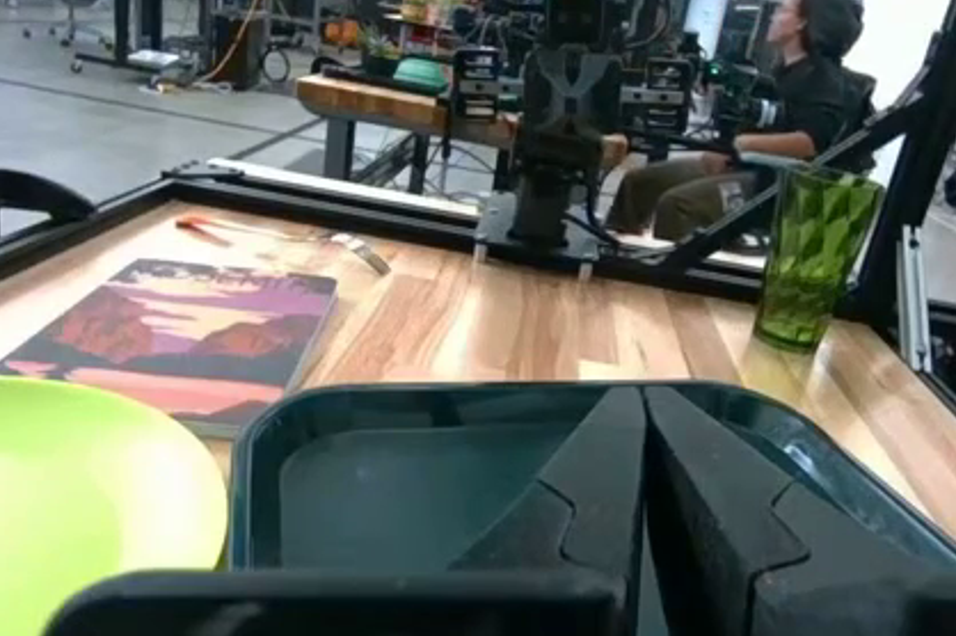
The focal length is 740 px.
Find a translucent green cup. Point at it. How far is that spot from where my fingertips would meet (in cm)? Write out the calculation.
Where the fingertips would meet: at (650, 423), depth ≈ 11.0 cm
Translucent green cup: at (829, 207), depth ≈ 64.9 cm
Forward = object depth - fingertip depth = 64.9 - 11.0 = 53.9 cm
Right of the fingertips ≈ 20.7 cm
Down from the fingertips ≈ -9.6 cm
Straight-line distance = sqrt(forward^2 + right^2 + down^2) = sqrt(53.9^2 + 20.7^2 + (-9.6)^2) = 58.5 cm
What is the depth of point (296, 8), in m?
5.193
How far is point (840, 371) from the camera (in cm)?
65.4
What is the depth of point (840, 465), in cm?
45.8
